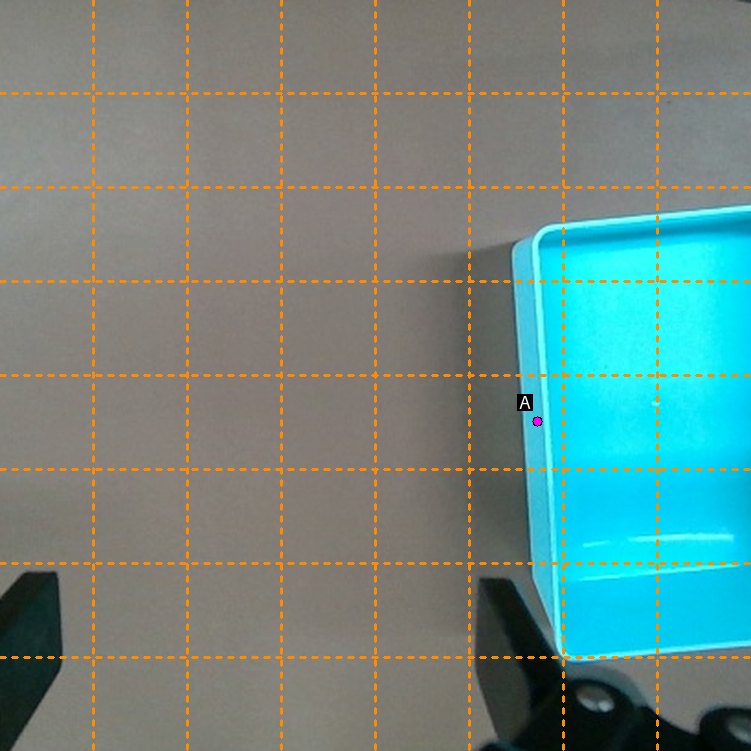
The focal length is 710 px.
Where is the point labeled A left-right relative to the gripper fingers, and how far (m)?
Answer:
I'd say 0.178 m right.
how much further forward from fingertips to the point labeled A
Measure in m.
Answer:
Roughly 0.372 m.
